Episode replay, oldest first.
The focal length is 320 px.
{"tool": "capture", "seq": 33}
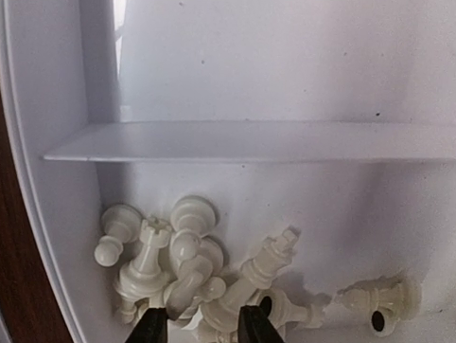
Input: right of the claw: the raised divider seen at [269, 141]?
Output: yes
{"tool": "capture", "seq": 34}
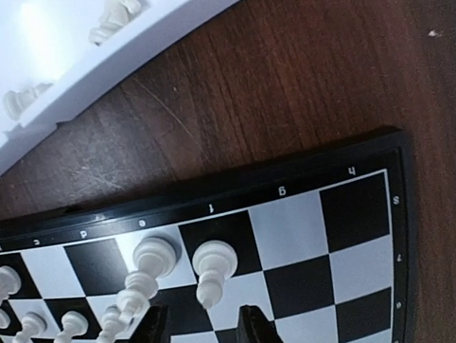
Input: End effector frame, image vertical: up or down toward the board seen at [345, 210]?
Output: up
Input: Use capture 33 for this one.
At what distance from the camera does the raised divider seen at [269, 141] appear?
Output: 8.4 centimeters
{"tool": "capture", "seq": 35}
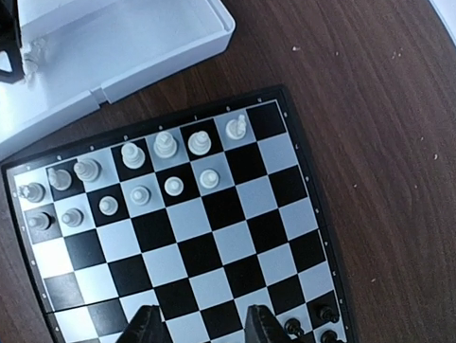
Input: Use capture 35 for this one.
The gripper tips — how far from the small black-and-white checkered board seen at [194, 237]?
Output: 17.6 centimeters
